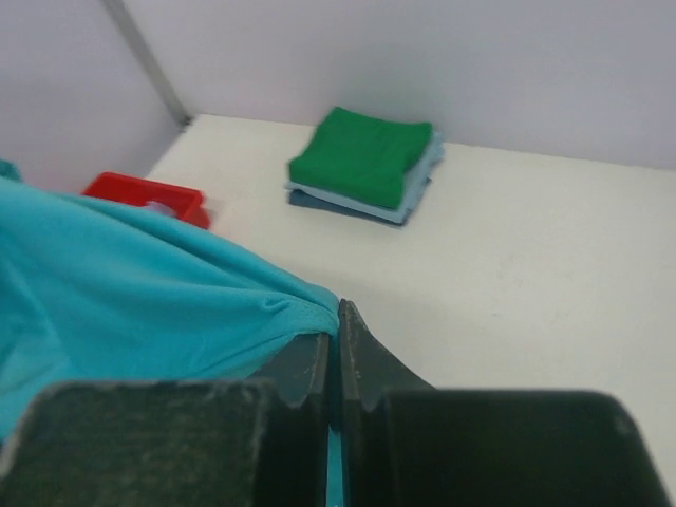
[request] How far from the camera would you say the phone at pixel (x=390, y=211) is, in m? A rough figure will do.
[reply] no phone in this image
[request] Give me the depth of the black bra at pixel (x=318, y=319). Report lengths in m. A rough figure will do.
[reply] not in view
[request] At which pixel can you see a light blue shirt, and how far away, in m?
[reply] (x=423, y=174), 0.74 m
[request] Say whether the spot at (x=165, y=167) is located less than 2 m from the camera that shot this.
[reply] yes
